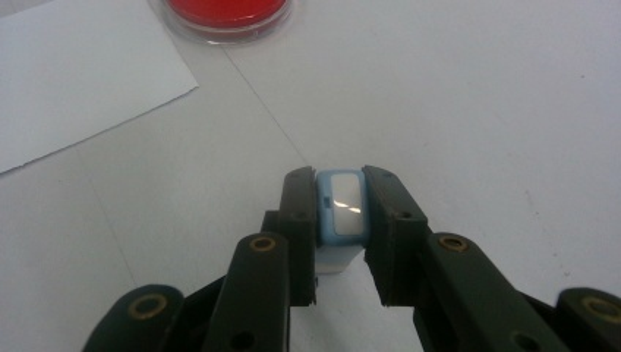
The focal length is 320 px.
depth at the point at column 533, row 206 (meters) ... 0.16
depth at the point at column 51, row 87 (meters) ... 0.17
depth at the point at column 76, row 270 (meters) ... 0.13
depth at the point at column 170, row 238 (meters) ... 0.14
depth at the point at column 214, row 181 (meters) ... 0.15
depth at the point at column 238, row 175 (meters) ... 0.16
